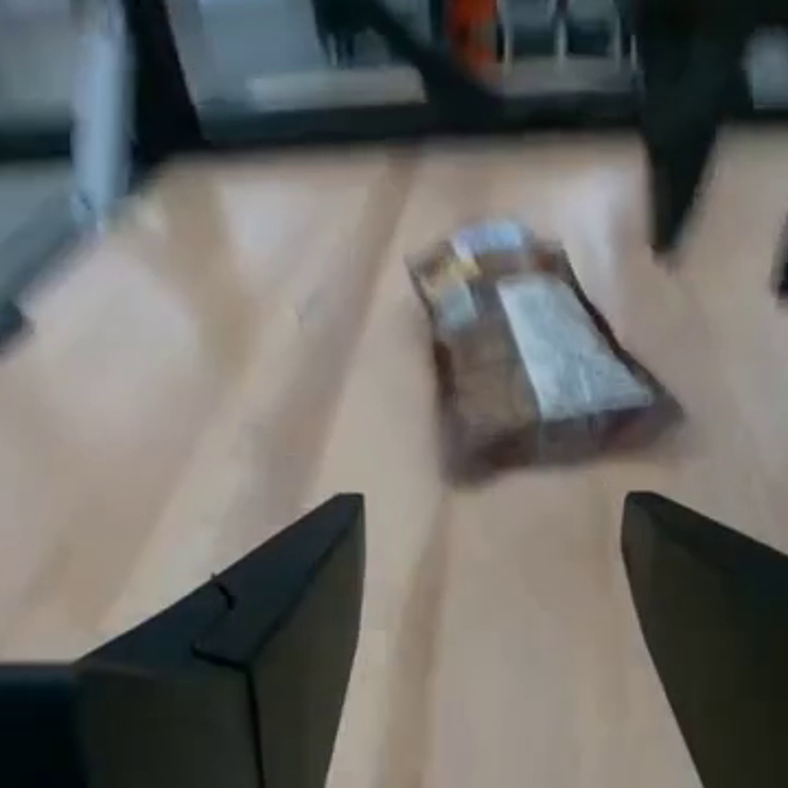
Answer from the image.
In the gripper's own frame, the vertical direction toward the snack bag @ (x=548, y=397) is down.
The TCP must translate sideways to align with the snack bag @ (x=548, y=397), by 0.030 m right.
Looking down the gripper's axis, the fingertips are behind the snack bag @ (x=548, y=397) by 0.122 m.
